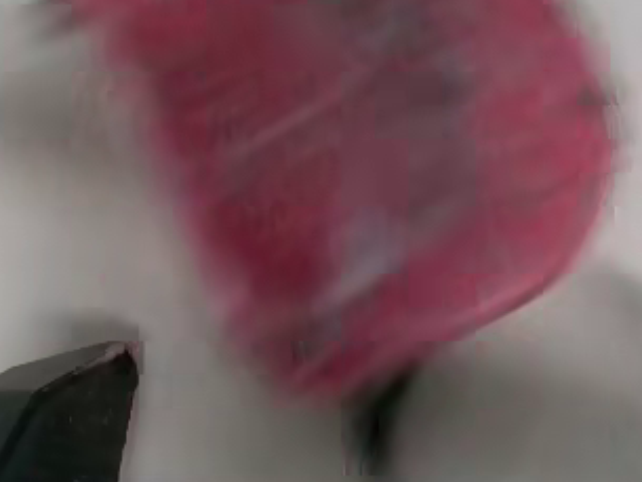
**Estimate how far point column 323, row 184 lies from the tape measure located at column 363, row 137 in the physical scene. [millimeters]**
7 mm.

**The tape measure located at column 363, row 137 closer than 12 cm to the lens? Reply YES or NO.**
YES.

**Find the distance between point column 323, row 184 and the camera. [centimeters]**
9.2 cm.

